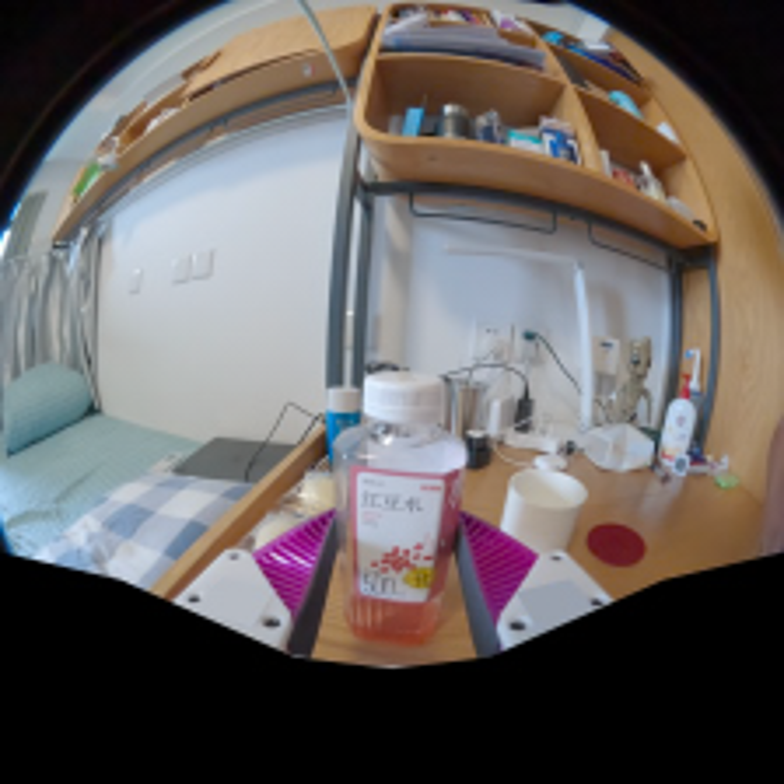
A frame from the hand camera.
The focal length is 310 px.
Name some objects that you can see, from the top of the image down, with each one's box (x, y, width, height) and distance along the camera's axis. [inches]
metal cup: [444, 378, 42, 60]; 20.6 in
blue bottle: [326, 385, 34, 77]; 16.0 in
gray laptop: [175, 438, 119, 45]; 24.6 in
white cup: [500, 469, 88, 84]; 8.3 in
red round coaster: [588, 522, 60, 45]; 9.6 in

